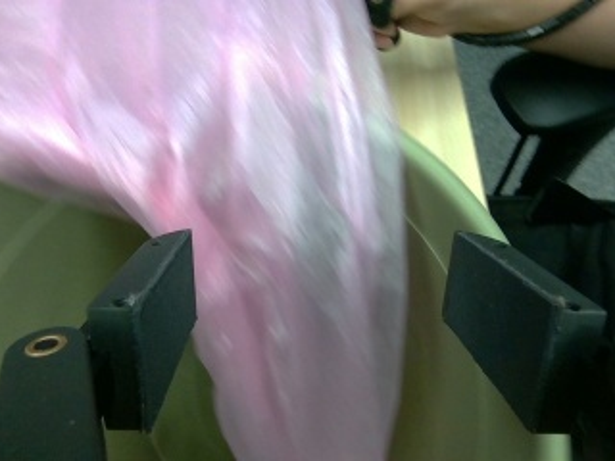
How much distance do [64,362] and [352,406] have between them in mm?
119

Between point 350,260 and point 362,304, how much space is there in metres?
0.017

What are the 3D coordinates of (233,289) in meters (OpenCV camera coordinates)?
(-0.028, 0.022, 0.157)

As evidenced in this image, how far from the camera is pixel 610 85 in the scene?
410mm

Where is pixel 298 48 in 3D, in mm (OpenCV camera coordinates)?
(-3, -68, 155)

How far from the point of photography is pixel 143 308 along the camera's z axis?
70 millimetres

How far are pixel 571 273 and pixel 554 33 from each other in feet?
0.755

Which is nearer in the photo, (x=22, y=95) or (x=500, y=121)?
(x=22, y=95)

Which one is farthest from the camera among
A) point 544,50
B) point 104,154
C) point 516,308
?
point 544,50

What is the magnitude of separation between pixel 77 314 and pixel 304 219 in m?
0.128

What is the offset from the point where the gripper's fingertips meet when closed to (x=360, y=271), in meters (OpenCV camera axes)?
(0.015, 0.007, 0.037)

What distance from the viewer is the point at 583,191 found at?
1095mm

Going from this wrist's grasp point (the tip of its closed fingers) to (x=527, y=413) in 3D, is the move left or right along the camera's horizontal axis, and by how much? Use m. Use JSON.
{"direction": "right", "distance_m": 0.036}

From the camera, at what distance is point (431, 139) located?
38.3cm

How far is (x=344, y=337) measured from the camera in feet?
0.499

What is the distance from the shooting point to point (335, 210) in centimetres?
14.9

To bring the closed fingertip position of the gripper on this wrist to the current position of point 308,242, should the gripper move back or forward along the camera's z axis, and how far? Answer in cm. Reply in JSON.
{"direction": "forward", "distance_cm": 3.5}

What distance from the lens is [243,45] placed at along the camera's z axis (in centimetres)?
15.6

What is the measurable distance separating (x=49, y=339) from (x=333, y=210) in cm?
10.2

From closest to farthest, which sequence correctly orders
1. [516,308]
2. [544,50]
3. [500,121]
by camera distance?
[516,308]
[544,50]
[500,121]

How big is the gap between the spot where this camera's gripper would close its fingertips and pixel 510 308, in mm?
48

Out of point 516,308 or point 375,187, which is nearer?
point 516,308

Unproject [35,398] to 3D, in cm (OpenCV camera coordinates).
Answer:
(-3.6, 2.2, 5.3)

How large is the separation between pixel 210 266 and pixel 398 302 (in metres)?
0.071

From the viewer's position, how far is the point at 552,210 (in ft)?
1.843

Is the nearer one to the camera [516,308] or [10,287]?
[516,308]

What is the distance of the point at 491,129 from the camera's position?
45.70 inches
